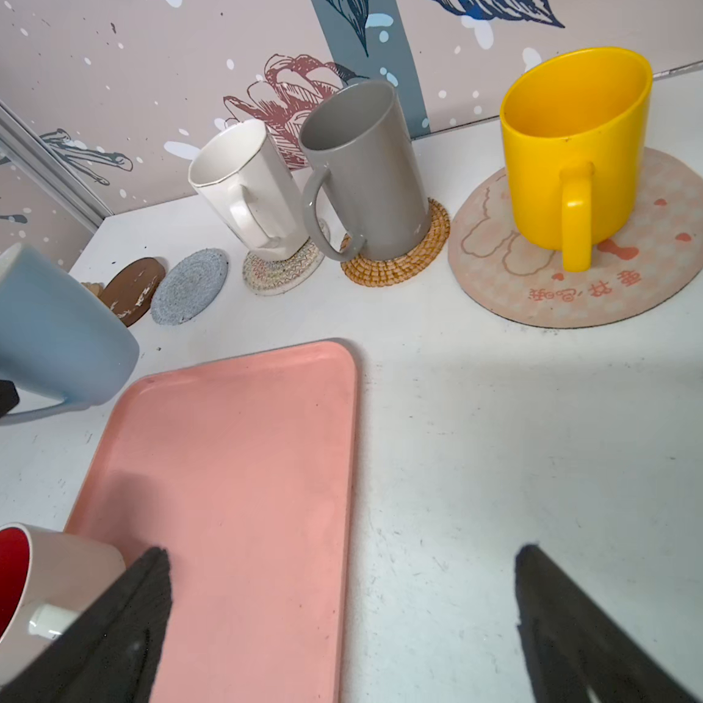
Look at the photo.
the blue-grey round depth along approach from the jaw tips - 40.0 cm.
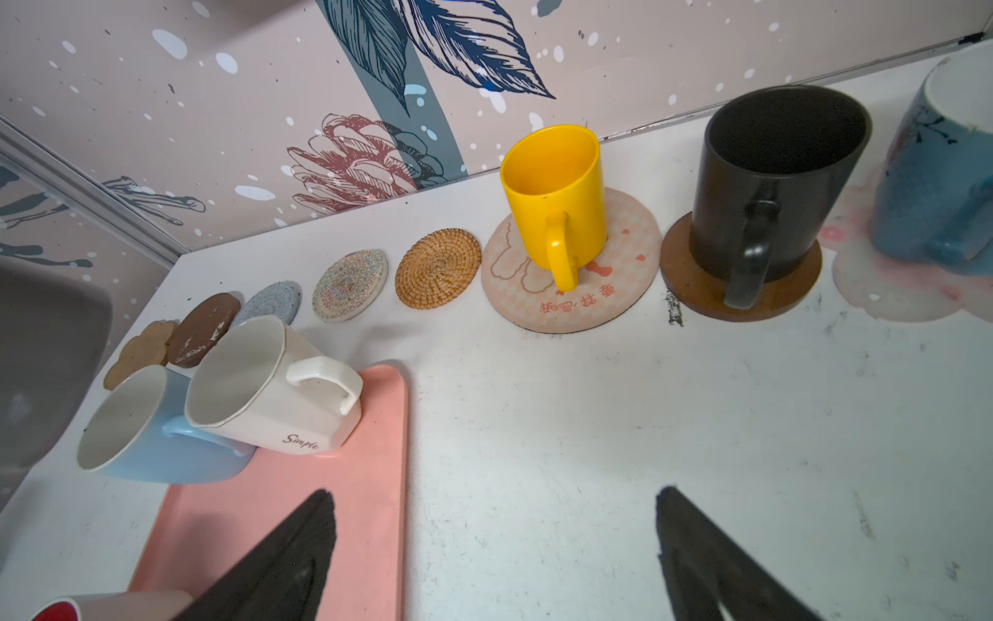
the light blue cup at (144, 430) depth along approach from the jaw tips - 13.7 cm.
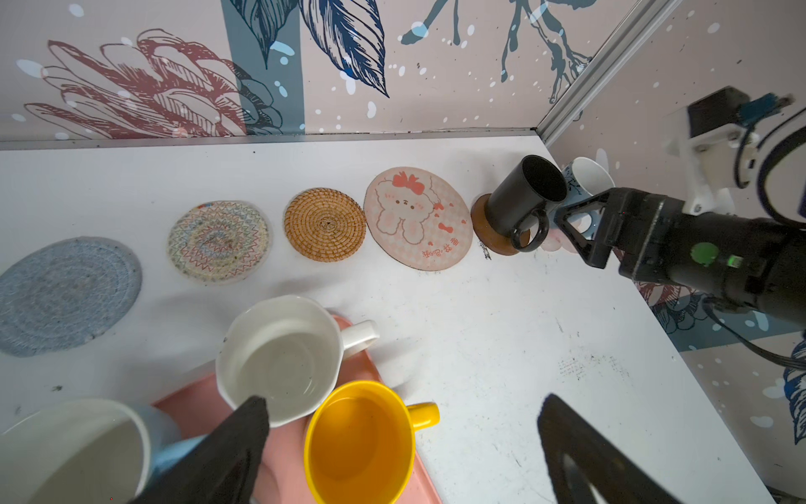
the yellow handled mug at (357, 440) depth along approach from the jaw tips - 11.2 cm.
